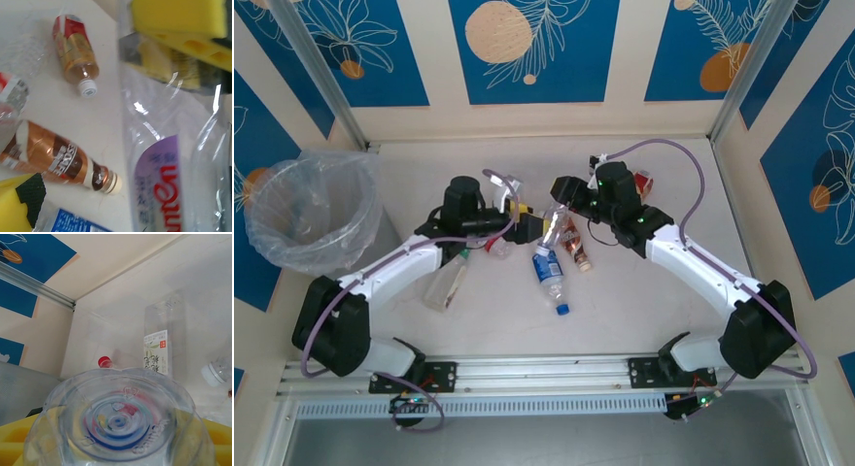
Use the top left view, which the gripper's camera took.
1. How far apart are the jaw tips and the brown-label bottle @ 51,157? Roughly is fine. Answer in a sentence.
I estimate 183 mm.
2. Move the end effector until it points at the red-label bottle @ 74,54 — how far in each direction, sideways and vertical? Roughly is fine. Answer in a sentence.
It needs 122 mm to the left and 0 mm up.
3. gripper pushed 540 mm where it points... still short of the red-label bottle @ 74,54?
no
